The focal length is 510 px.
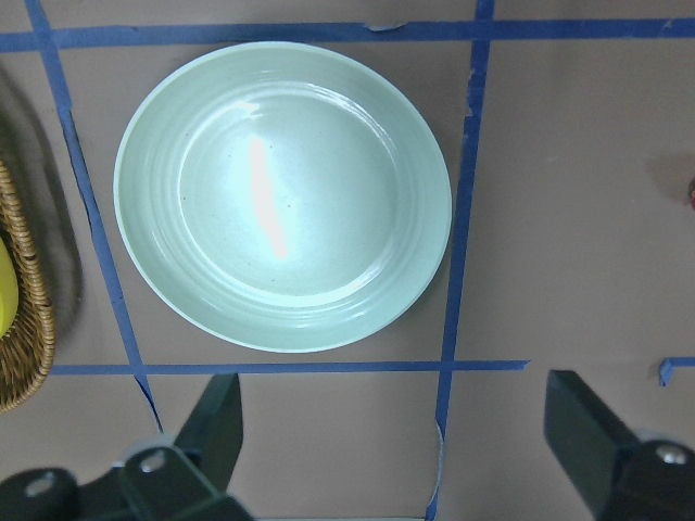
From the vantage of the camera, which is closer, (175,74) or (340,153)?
(175,74)

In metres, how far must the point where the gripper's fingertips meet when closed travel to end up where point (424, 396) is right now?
0.256

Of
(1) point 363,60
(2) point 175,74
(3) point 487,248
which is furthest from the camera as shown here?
(3) point 487,248

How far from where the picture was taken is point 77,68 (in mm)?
279

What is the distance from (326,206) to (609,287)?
20.4cm

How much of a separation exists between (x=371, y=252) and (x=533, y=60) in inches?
5.73

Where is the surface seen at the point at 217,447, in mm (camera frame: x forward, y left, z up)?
(120, 33, -45)

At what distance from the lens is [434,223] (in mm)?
306

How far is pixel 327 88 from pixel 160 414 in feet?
0.967

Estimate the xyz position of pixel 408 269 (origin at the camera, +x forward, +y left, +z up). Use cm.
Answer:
(32.5, -3.4, -0.7)

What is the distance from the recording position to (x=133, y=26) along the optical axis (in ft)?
0.883

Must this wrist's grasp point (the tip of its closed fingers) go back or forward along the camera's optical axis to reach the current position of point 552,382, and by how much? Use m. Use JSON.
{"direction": "back", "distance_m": 0.020}

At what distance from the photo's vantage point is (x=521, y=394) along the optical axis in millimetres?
402

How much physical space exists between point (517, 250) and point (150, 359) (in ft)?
0.913

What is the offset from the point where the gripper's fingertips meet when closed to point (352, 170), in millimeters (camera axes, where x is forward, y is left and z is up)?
(144, 13, 92)

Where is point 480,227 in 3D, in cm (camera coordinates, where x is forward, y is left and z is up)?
(32.8, -8.1, 2.1)

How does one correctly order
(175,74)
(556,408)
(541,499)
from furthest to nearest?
(541,499) > (175,74) > (556,408)

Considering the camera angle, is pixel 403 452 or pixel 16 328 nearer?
pixel 16 328

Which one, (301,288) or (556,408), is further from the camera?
(301,288)

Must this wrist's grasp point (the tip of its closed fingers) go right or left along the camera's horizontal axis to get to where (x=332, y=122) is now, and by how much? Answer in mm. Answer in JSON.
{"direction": "left", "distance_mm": 24}

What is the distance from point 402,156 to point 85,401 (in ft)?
1.042

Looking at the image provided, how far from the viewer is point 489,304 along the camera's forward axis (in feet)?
1.176

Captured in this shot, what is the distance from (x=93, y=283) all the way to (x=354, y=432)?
232 millimetres

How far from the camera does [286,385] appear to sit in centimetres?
39.6

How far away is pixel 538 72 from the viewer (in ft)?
0.923

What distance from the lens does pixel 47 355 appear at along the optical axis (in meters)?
0.329

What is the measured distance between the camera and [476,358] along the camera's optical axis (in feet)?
1.256
